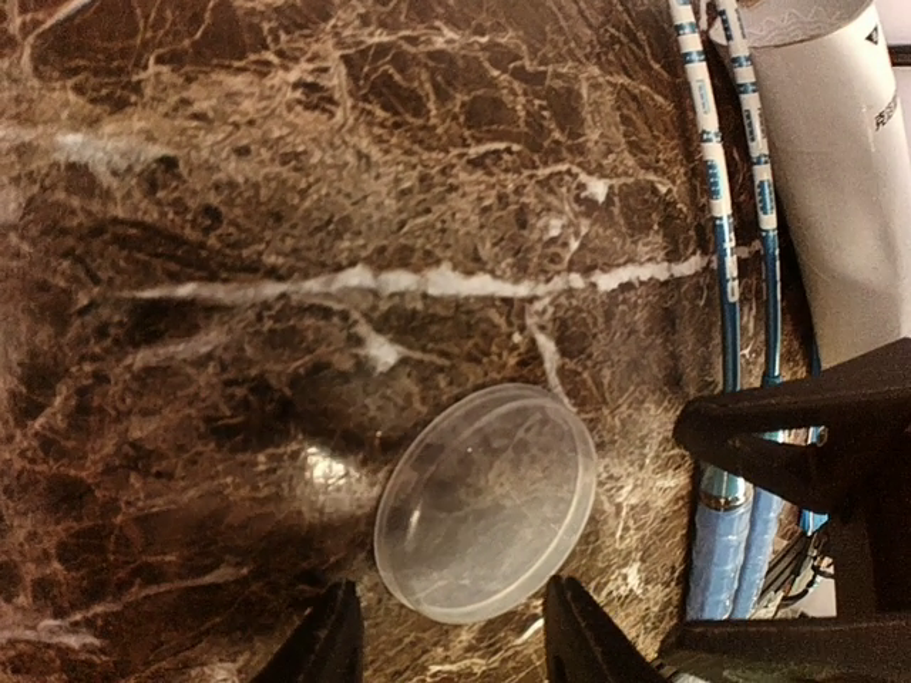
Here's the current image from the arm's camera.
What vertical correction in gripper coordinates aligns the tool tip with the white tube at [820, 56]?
up 5.0 inches

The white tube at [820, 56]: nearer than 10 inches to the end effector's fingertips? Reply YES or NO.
YES

